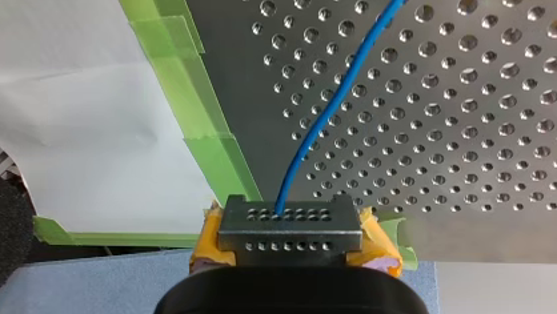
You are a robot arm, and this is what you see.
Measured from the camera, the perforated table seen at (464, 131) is 10.0 inches away.
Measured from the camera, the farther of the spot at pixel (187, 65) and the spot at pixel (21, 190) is the spot at pixel (21, 190).
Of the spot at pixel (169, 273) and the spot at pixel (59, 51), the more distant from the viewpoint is the spot at pixel (169, 273).
